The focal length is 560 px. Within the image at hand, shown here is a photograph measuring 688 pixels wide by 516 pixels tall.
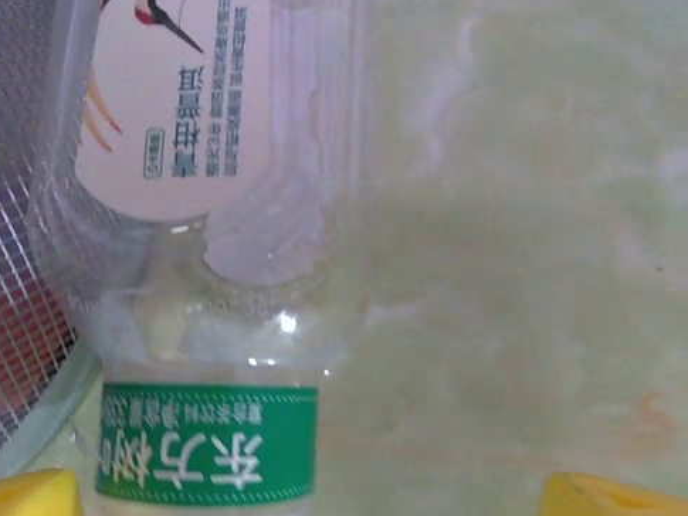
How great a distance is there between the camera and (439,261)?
0.435 ft

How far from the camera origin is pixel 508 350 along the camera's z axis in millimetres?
125

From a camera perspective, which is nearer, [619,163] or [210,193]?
[210,193]

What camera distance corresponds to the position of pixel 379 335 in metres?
0.130

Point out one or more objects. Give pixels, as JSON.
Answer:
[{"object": "clear plastic bottle", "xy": [209, 236]}]

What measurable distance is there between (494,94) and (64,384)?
131 millimetres

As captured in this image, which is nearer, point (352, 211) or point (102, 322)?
point (102, 322)

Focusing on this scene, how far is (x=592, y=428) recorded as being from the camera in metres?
0.119

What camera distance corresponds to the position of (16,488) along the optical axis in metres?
0.075

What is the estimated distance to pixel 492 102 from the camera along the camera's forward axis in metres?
0.140

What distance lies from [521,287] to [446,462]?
0.043 m

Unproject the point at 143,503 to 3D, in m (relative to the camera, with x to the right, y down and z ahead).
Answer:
(-0.029, 0.036, 0.077)

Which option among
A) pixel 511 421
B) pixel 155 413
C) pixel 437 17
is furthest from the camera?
pixel 437 17

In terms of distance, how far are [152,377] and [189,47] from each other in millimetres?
51

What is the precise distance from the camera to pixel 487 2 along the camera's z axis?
0.484 ft

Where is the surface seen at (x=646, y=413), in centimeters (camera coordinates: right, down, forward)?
(6.3, 3.2, 11.8)

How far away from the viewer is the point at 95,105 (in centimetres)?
8.7
